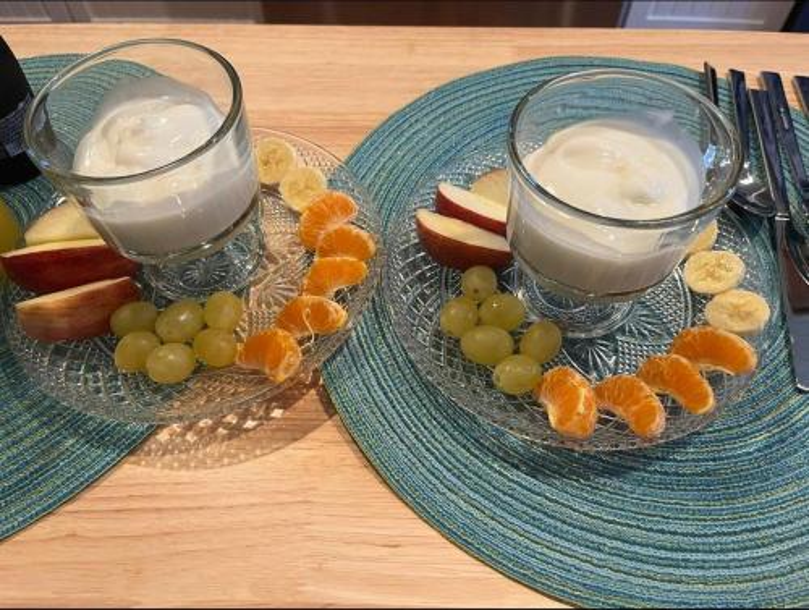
**Question:** Looking at the picture, what's the actual width of the glass plate @ (591,358)? A rough figure will do.
**Answer:** Somewhere near 20 cm.

**Question:** How much is the width of the mandarin orange segment @ (715,350)? A rough figure will do.
**Answer:** Roughly 2 cm.

**Question:** What's your best estimate of how long the apple slice with red peel @ (75,309) is? A rough figure will do.
**Answer:** Roughly 6 cm at its longest.

**Question:** What gripper opening do I need for the glass tumbler @ (586,238)? A rough figure will do.
**Answer:** Something like 10 cm.

**Question:** Please estimate the real-world length of the mandarin orange segment @ (715,350), taking its longest visible dimension. A rough figure will do.
**Answer:** It's about 4 cm long.

**Question:** Measured side to side, is the apple slice with red peel @ (75,309) larger than 1 cm? Return a boolean.
**Answer:** True

